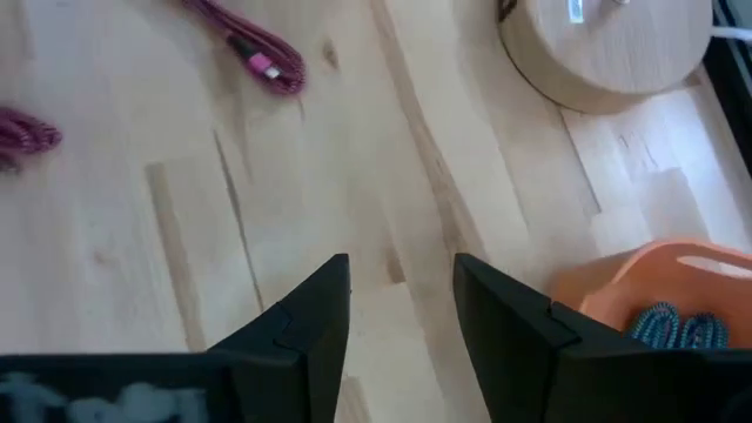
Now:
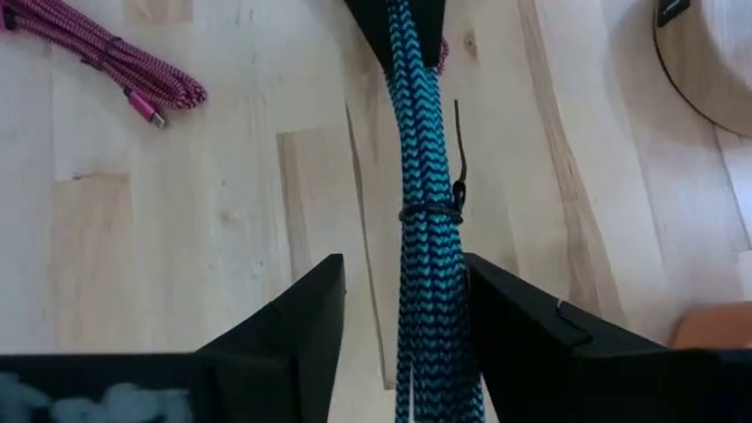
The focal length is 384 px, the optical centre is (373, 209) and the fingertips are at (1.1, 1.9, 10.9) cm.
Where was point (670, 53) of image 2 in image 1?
[512, 44]
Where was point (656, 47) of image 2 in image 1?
[501, 40]
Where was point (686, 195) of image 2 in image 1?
[543, 172]
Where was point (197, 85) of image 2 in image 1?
[47, 127]
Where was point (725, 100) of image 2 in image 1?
[560, 84]
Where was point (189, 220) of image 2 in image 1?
[59, 267]
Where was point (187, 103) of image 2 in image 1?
[37, 148]
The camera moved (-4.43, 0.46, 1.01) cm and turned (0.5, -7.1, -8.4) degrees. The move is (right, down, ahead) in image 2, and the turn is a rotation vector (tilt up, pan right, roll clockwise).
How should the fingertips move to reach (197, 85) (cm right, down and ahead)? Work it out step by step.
Same point in image 1: (47, 127)
Lens distortion: small
With the camera's turn undone = (47, 127) rotated by (-0.5, 7.1, 8.4) degrees = (135, 98)
Shift in x = 135 − 197 = -62 px
Pixels from centre = 135 − 373 = -238 px
Depth = (focal length × move right − pixels from centre × move ahead) ÷ shift = (384 × (-4.43) − (-238) × 1.01) ÷ (-62) = (-1701.12 − (-240.38)) ÷ (-62) = -1460.74 ÷ (-62) = 23.6 cm
Right of the camera ≈ -10.9 cm
Down from the camera ≈ -7.7 cm
From the fingertips = (right, down, depth) − fingertips = (-10.9, -7.7, 23.6) − (1.1, 1.9, 10.9) = (-12.0, -9.6, 12.7) cm
Between the fingers? no
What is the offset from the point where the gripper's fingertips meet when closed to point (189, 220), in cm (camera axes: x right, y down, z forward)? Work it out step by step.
Same point in image 1: (59, 267)
Lens distortion: small
With the camera's turn undone = (59, 267) rotated by (-0.5, 7.1, 8.4) degrees = (126, 226)
Shift in x = 126 − 189 = -63 px
Pixels from centre = 126 − 373 = -247 px
Depth = (focal length × move right − pixels from centre × move ahead) ÷ shift = (384 × (-4.43) − (-247) × 1.01) ÷ (-63) = (-1701.12 − (-249.47)) ÷ (-63) = -1451.65 ÷ (-63) = 23.0 cm
Right of the camera = (x − centre x) × depth ÷ focal length = (189 − 373) × 23.0 ÷ 384 = -11.0 cm
Down from the camera = (y − centre y) × depth ÷ focal length = (220 − 209) × 23.0 ÷ 384 = 0.7 cm
From the fingertips = (right, down, depth) − fingertips = (-11.0, 0.7, 23.0) − (1.1, 1.9, 10.9) = (-12.1, -1.2, 12.1) cm
Between the fingers? no
